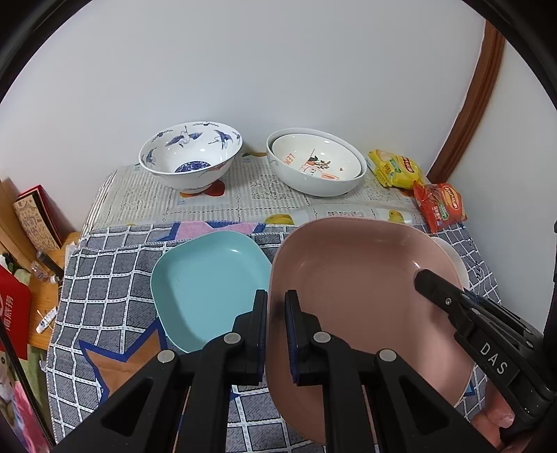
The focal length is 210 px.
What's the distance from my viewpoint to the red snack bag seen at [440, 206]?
It's 371mm away.
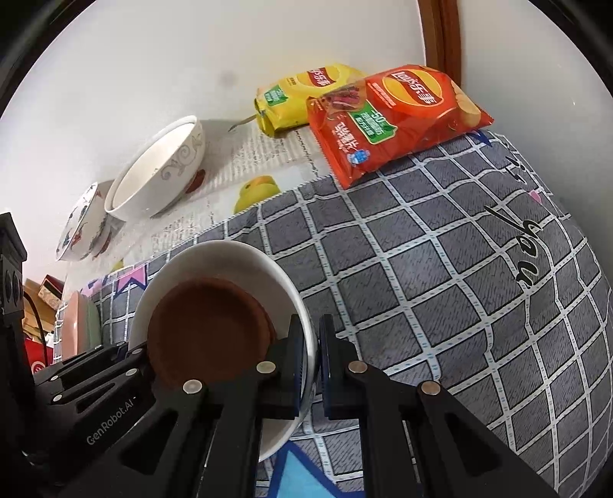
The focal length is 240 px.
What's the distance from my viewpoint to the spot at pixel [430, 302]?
It's 143mm away.
